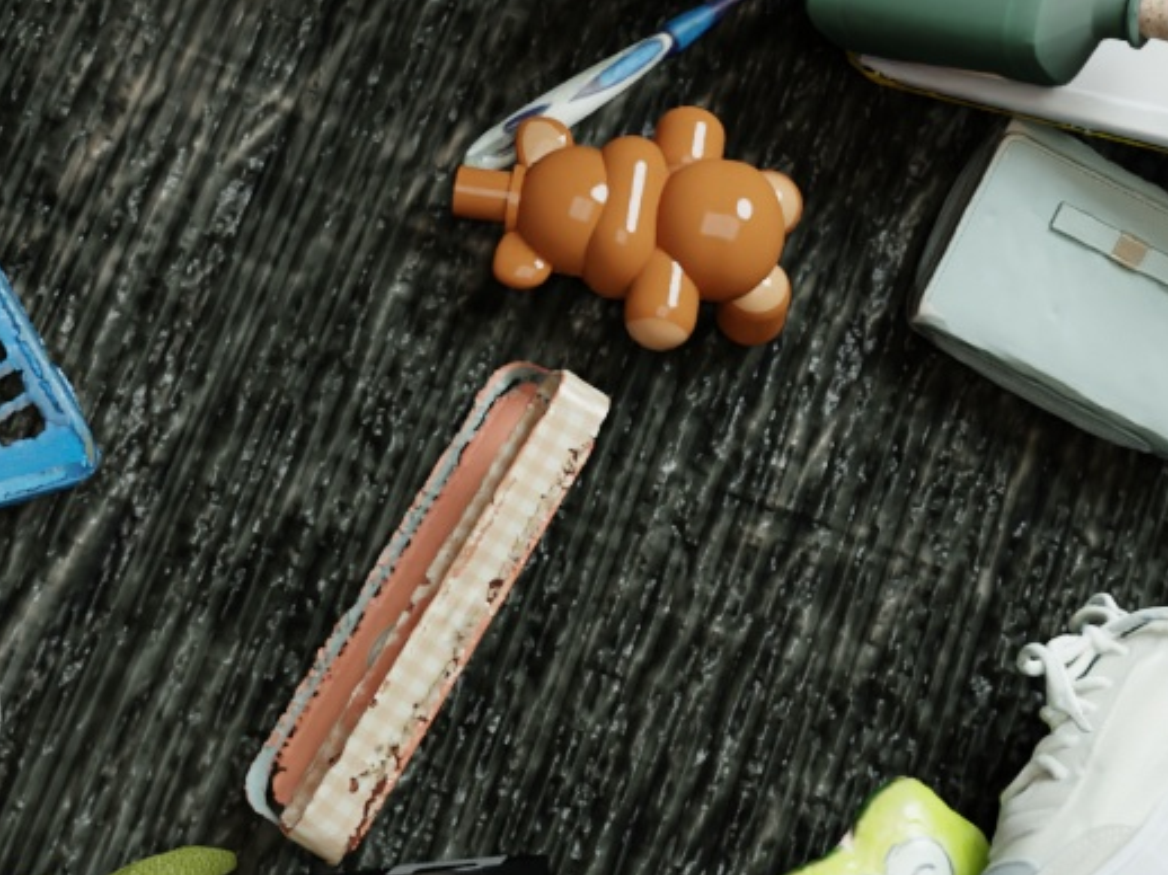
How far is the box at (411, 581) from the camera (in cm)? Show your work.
Endpoints: (565, 369), (287, 837)
Real size ≈ 19.1 cm
Size in pixels = sqrt((565 - 287)^2 + (837 - 369)^2) = 544 px
Focal length ≈ 2070 px
Distance = focal length * real size / size in pixels = 2070 * 19.1 / 544 = 72.7 cm
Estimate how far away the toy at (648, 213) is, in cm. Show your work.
Endpoints: (450, 209), (802, 209)
Real size ≈ 13.1 cm
Size in pixels = 802 - 450 = 352 px
Distance = focal length * real size / size in pixels = 2070 * 13.1 / 352 = 77.0 cm
